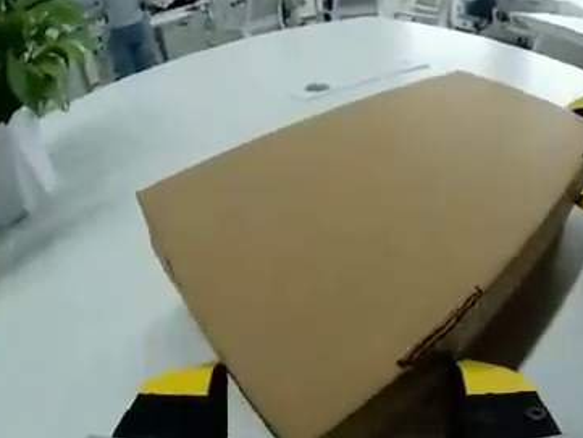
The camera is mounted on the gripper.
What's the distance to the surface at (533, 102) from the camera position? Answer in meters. 0.211 m, roughly.
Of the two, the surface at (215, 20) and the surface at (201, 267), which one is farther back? The surface at (215, 20), by depth.
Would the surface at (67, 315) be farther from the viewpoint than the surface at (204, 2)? no
